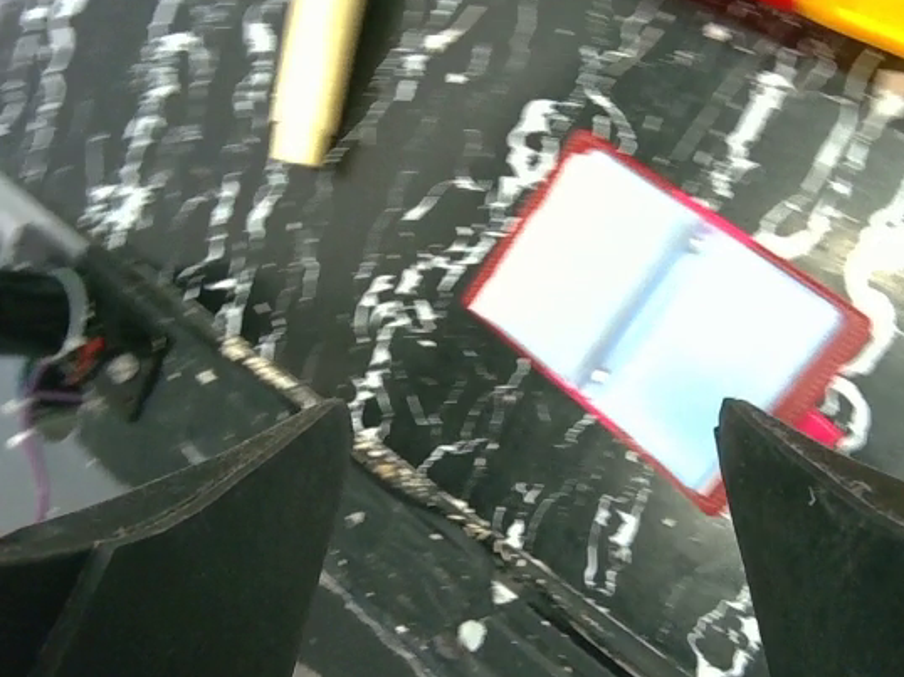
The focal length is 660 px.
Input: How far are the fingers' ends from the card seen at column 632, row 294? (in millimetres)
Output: about 157 mm
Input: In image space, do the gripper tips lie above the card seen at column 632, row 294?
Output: no
